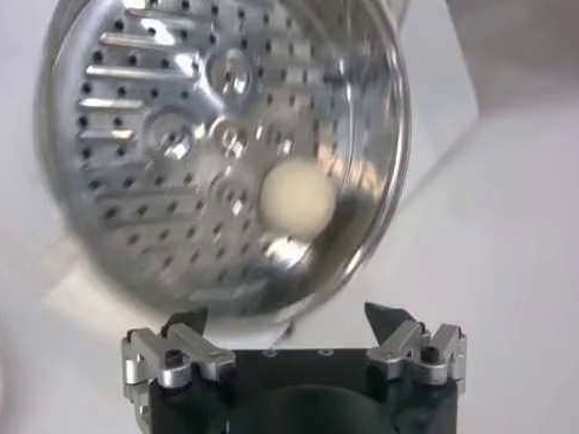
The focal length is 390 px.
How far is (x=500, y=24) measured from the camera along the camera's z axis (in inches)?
42.04

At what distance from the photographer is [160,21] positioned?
29.5 centimetres

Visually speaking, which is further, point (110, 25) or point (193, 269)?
point (193, 269)

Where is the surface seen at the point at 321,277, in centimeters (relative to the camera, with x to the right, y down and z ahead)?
(2.8, 5.4, 34.7)

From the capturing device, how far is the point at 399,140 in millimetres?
367

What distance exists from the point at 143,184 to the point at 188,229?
0.177 ft

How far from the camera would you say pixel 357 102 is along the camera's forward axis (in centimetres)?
39.8

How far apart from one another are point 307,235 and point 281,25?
0.632ft

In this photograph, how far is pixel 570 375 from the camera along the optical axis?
0.398 metres

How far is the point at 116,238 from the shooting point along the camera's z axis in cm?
30.1

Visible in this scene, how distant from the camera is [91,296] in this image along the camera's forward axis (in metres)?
0.253

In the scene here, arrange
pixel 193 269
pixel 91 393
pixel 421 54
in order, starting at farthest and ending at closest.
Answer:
pixel 421 54 → pixel 91 393 → pixel 193 269

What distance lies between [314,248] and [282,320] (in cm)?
8.8

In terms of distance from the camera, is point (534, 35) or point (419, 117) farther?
point (534, 35)

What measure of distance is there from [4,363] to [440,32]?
0.788 m

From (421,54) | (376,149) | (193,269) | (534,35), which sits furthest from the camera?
(534,35)

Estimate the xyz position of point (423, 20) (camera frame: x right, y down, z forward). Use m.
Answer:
(0.222, -0.325, 0.658)

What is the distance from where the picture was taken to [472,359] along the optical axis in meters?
0.453

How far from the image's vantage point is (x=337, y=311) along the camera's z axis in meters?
0.625

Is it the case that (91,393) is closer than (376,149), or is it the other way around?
(376,149)

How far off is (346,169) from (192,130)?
0.163 metres

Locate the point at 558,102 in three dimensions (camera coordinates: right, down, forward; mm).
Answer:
(490, -210, 734)

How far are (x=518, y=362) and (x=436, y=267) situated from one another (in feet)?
0.560
